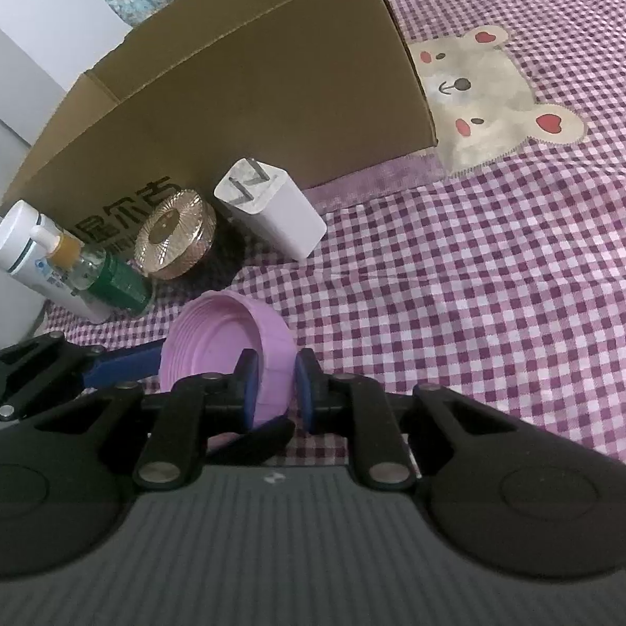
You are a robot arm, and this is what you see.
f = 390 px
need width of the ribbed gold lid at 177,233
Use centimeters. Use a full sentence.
The true width of the ribbed gold lid at 177,233 is 5.6 centimetres.
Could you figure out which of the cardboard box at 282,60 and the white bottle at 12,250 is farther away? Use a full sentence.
Of the cardboard box at 282,60 and the white bottle at 12,250, the one with the larger depth is the white bottle.
